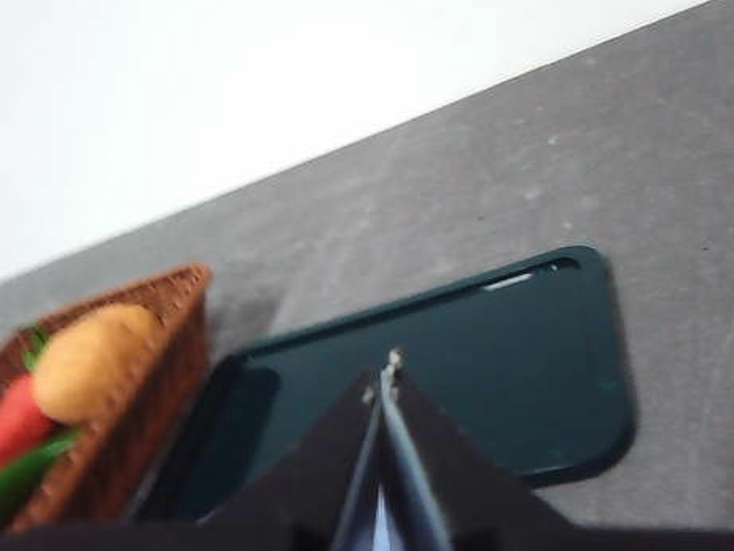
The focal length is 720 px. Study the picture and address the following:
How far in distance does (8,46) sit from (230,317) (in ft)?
1.551

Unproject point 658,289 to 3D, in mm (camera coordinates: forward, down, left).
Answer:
(362, 7, -147)

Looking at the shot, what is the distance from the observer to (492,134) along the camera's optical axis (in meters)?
0.639

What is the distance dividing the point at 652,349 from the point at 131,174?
0.711 metres

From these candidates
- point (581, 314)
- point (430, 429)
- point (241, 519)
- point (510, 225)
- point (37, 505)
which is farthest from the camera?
point (510, 225)

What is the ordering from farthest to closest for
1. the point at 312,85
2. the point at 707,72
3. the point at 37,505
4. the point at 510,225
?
the point at 312,85
the point at 707,72
the point at 510,225
the point at 37,505

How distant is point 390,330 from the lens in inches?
17.50

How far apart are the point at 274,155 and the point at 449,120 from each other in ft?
0.738

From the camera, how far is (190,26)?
76.4 cm

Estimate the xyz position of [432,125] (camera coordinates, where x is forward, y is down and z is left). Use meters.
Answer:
(0.736, -0.156, -0.068)

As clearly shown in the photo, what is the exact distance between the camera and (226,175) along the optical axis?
0.863 m

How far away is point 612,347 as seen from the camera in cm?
33.3

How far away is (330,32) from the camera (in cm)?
74.3

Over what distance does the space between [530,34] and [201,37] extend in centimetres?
34.7

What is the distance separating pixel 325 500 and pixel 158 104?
31.66 inches

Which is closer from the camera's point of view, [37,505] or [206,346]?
[37,505]

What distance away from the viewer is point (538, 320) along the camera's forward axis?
0.380 metres

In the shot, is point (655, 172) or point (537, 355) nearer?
point (537, 355)

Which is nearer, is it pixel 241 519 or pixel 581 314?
pixel 241 519

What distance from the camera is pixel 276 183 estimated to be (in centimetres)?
82.2

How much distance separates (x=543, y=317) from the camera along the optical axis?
1.249ft

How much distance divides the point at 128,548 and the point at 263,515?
0.087ft

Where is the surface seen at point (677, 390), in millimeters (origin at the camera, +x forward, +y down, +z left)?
(303, 49, -131)
